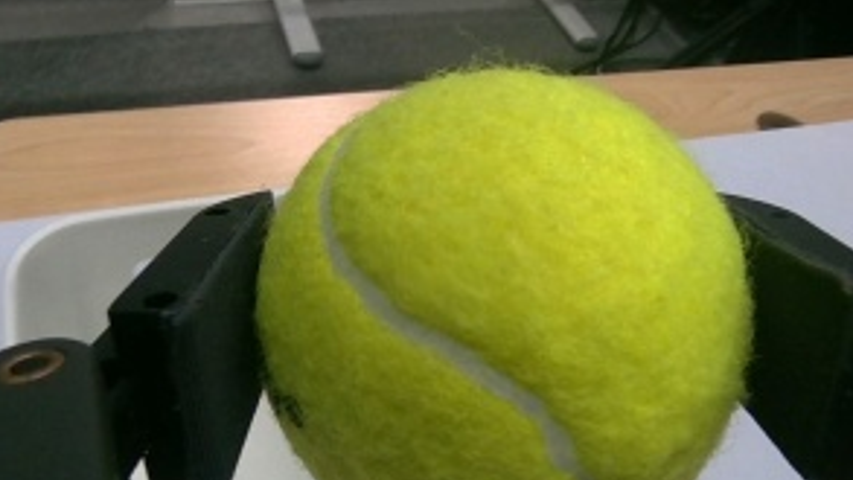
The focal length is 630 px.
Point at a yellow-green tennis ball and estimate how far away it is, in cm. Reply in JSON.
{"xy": [505, 312], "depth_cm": 5.5}
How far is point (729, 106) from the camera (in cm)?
50.8
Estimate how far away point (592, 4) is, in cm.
199.6
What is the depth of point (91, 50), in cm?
141.6
